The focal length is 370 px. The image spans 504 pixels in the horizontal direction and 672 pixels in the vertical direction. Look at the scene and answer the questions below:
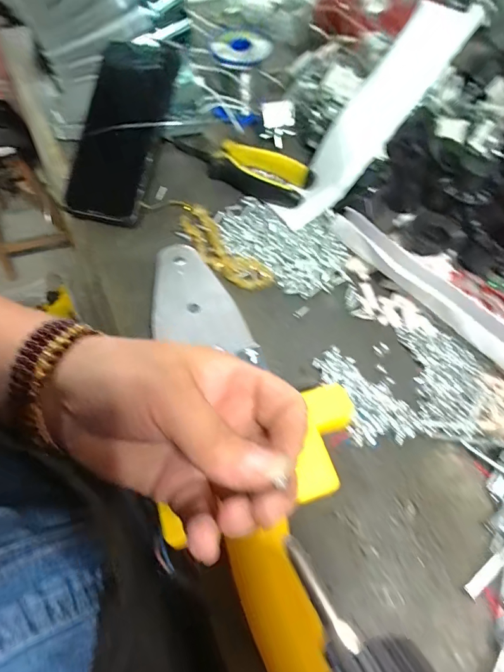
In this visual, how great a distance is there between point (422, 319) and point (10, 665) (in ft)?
1.037

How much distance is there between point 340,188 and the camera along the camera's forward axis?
13.28 inches

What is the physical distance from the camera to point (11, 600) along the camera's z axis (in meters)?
0.131

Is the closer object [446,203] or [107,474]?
[107,474]

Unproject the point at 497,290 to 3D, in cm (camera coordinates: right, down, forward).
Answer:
(21.4, -3.9, 32.1)

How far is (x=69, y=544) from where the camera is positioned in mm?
159

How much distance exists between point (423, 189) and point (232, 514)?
1.204 feet

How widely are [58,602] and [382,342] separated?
0.856 ft

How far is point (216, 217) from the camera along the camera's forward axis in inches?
13.65

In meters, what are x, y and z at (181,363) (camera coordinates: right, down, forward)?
(-0.030, 0.012, 0.158)

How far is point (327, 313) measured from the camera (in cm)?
31.2

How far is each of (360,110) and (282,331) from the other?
223mm

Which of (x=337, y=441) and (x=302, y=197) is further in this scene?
(x=302, y=197)

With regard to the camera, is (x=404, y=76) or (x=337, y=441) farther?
(x=404, y=76)

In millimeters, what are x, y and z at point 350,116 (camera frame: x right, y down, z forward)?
(93, -208, 349)

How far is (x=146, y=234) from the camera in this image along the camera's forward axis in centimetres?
33.9

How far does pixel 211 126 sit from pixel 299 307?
21.9 cm

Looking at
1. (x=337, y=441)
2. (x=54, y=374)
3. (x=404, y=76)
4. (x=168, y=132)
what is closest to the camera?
(x=54, y=374)

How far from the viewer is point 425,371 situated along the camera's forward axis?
28.9 cm

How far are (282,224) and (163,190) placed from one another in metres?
0.122

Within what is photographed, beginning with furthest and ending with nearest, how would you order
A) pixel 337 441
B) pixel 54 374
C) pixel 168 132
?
pixel 168 132, pixel 337 441, pixel 54 374

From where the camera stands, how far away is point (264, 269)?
1.055ft

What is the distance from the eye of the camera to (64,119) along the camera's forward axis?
369 mm
